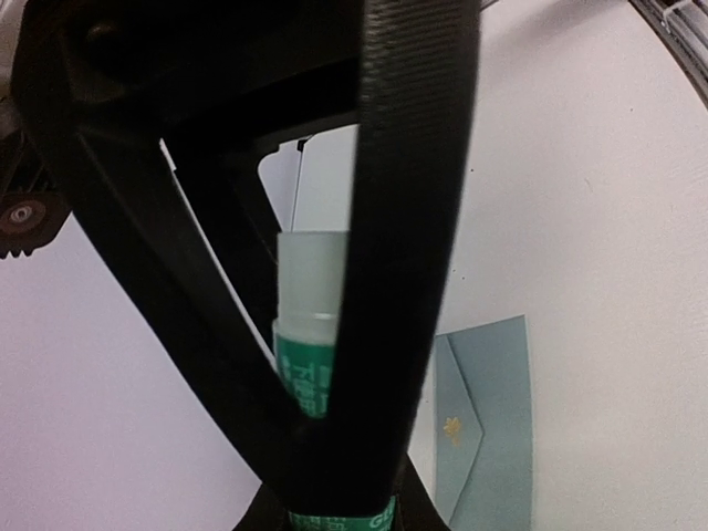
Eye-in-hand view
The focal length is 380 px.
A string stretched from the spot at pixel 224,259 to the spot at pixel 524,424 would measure 32.6cm.
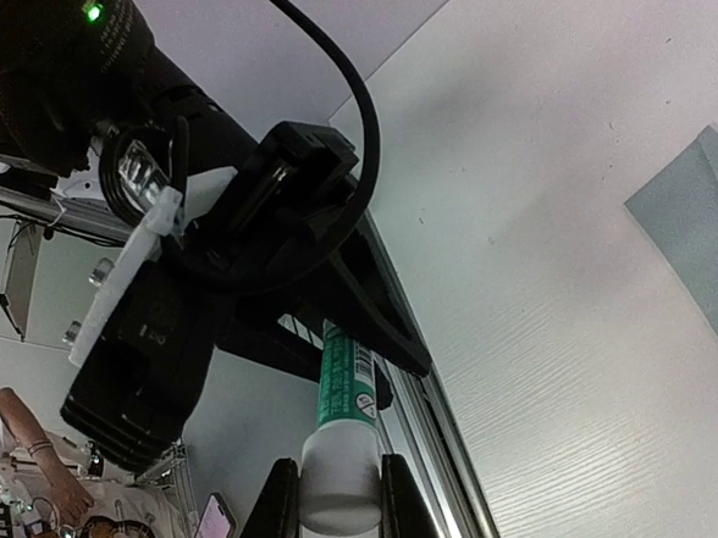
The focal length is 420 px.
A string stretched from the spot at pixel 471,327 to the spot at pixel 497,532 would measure 19.7cm.
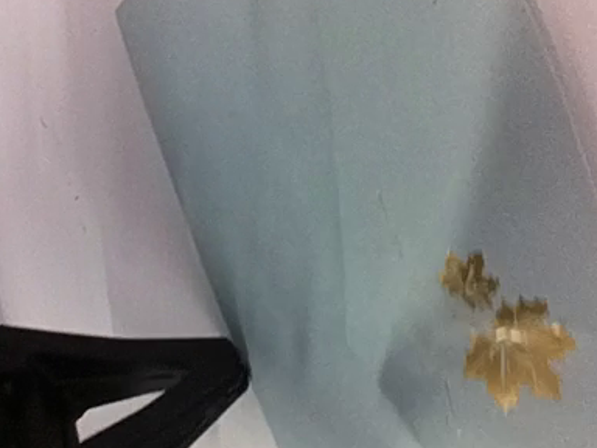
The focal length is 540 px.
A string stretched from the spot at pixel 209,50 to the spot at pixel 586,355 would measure 11.2cm.
